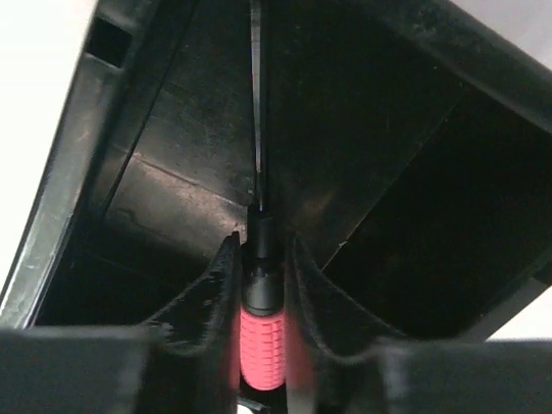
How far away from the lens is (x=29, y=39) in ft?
0.50

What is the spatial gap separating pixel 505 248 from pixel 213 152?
110 mm

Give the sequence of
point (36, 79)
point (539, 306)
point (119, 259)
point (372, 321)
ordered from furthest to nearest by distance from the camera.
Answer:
1. point (539, 306)
2. point (119, 259)
3. point (36, 79)
4. point (372, 321)

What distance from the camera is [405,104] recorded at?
168 millimetres

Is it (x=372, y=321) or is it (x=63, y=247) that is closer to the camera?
(x=372, y=321)

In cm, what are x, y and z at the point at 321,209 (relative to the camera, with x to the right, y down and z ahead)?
(2.0, 0.1, 19.4)

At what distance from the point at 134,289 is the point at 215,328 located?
144 mm

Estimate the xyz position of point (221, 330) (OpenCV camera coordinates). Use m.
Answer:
(-0.009, 0.021, 0.076)

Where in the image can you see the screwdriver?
(262, 342)

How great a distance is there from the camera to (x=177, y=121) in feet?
0.56

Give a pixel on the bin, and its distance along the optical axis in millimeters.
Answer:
(457, 66), 79 millimeters

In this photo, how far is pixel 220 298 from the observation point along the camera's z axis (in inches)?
3.60

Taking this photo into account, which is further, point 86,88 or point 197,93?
point 197,93

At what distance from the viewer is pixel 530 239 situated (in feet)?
0.37

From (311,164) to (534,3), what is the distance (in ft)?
0.32

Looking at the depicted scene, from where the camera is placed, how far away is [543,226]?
110mm

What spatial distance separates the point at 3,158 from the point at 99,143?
10.6 cm

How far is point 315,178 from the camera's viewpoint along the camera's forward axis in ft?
0.61

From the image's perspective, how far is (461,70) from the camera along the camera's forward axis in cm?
8.0
